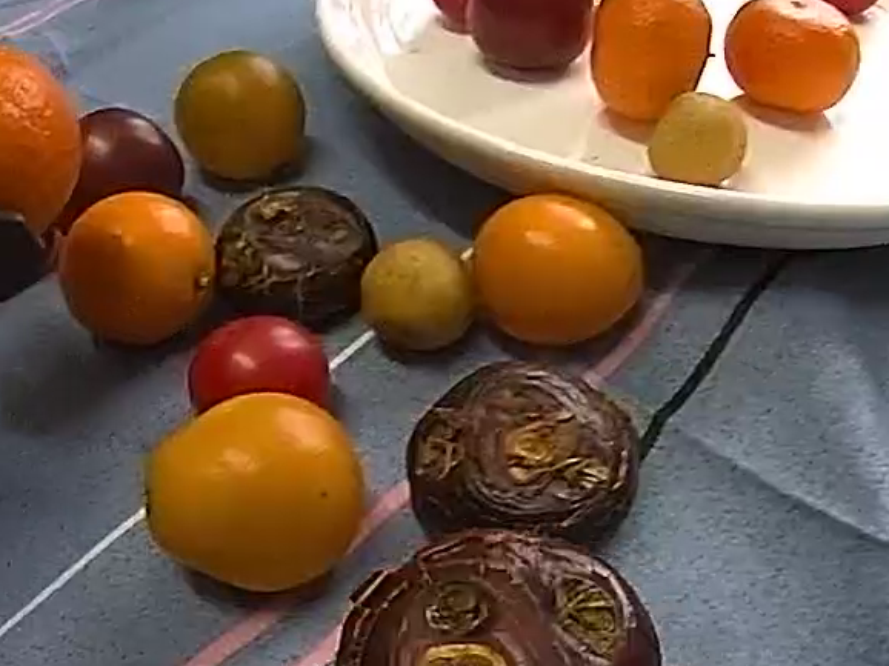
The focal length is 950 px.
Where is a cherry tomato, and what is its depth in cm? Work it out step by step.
Location: (257, 363)
Endpoints: (188, 367), (327, 359)
Span in the image = sqrt((327 - 188)**2 + (367 - 359)**2) = 139 px
Physical span ~ 3.0 cm
Depth = focal length * physical span / span in the image = 950 * 3.0 / 139 = 20.5 cm
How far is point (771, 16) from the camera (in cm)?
25.7
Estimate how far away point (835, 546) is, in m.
0.177
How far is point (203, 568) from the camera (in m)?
0.167
